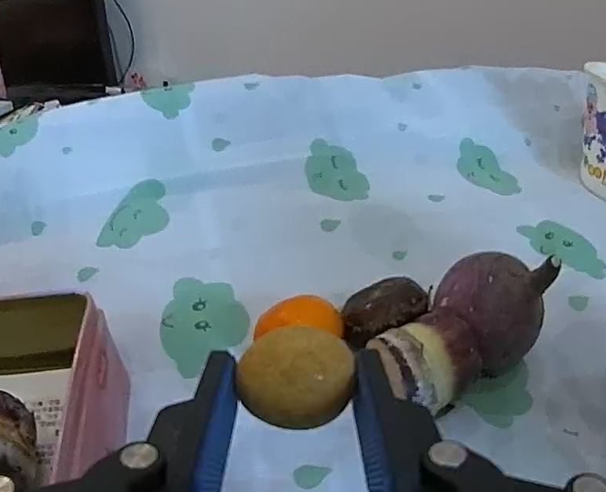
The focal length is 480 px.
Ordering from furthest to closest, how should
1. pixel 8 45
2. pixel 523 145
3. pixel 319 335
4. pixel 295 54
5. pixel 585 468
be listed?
pixel 8 45
pixel 295 54
pixel 523 145
pixel 585 468
pixel 319 335

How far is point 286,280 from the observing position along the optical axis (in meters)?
0.255

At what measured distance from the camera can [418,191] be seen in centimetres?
33.8

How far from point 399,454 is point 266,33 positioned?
4.873 feet

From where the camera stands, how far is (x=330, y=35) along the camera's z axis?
51.63 inches

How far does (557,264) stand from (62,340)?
0.688ft

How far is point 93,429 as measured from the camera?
0.467 feet

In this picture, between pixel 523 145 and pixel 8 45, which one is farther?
pixel 8 45

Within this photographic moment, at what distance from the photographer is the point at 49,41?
1.586m

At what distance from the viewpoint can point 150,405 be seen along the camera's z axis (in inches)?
7.42

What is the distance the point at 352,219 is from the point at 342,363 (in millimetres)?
201

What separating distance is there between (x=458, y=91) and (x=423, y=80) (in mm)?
32

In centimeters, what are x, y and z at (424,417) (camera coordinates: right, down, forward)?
(2.5, 3.5, 9.1)

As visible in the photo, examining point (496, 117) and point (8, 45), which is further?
point (8, 45)

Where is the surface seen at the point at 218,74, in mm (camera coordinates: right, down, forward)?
(-283, -577, 1530)

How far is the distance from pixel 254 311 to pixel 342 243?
0.075 m

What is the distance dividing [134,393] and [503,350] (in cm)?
15.6

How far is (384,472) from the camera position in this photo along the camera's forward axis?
77 millimetres

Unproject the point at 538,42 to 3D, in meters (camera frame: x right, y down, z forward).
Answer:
(0.623, -0.533, 1.074)

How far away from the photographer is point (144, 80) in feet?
5.403

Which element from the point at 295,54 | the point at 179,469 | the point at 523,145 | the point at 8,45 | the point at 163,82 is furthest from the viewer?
the point at 8,45

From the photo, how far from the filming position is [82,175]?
327mm

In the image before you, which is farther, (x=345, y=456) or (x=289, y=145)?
(x=289, y=145)
